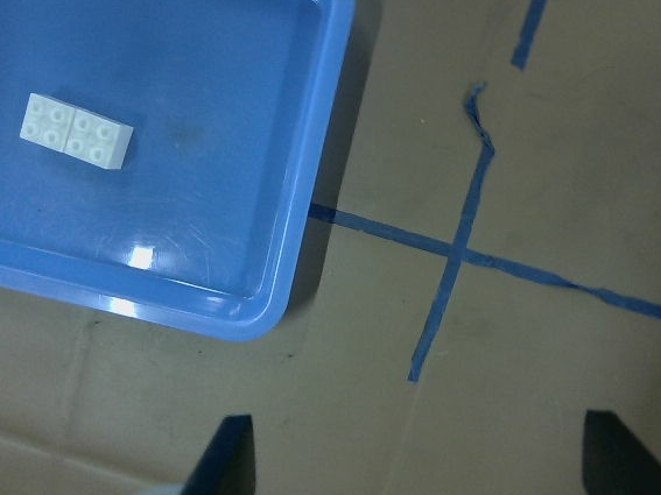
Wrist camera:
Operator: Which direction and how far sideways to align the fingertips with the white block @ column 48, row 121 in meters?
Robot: left: 0.235 m
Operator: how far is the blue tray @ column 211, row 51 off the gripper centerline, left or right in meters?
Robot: left: 0.126 m
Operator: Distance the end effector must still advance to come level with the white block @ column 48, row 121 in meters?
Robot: 0.220 m
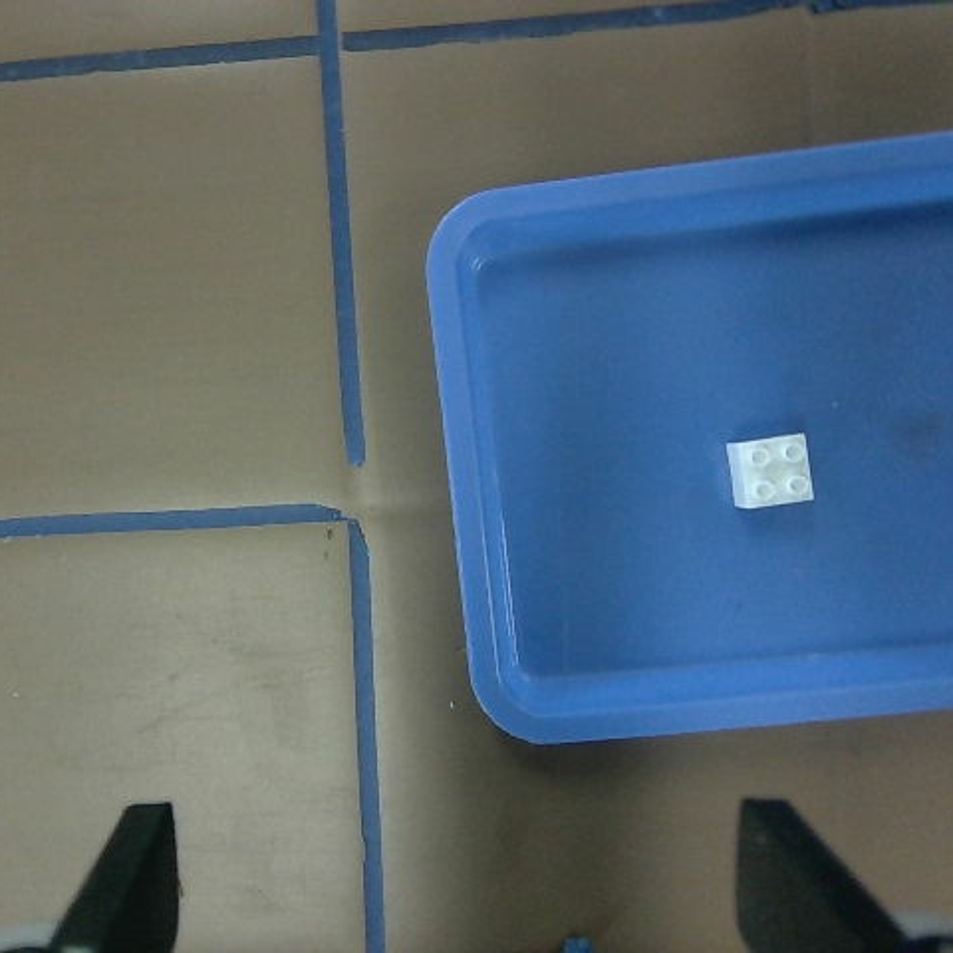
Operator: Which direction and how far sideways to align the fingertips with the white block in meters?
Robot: right: 0.169 m
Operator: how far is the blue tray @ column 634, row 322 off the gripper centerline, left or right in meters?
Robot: right: 0.109 m
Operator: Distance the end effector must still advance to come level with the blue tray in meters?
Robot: 0.321 m
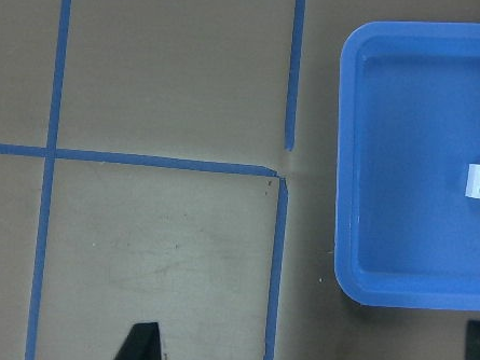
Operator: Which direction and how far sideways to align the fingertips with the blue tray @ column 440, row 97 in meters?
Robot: right: 0.147 m
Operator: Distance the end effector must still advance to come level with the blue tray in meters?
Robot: 0.348 m
